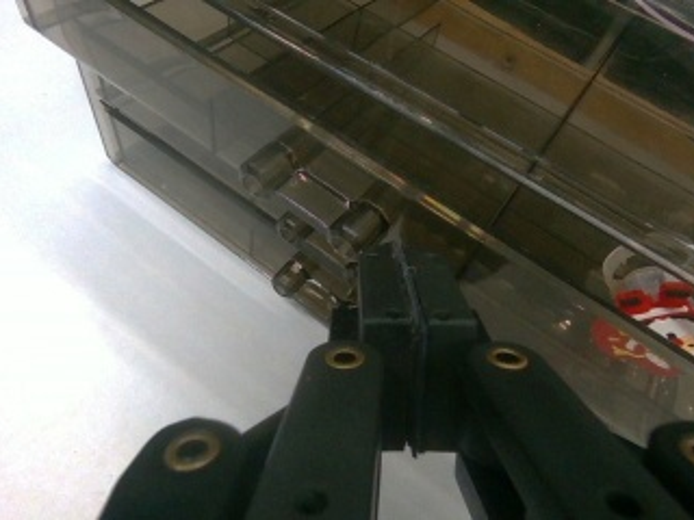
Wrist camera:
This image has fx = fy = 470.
Compute the norm of the vector from point <365, 79> to point <426, 423>. (Unit: cm)

6.5 centimeters.

What depth does the camera see point <666, 261> at? (Unit: cm)

7.8 centimeters.

Given point <426, 423> and point <113, 397>, return the one closer to the camera.

Point <426, 423>.

Point <46, 486> or point <189, 271>: which one is nearer the camera?

Point <46, 486>.

If I'm looking through this camera, how far away is point <365, 79>? (Unit: cm)

9.3 centimeters.

Give me the depth of point <426, 336>. (Unit: cm)

7.5 centimeters.

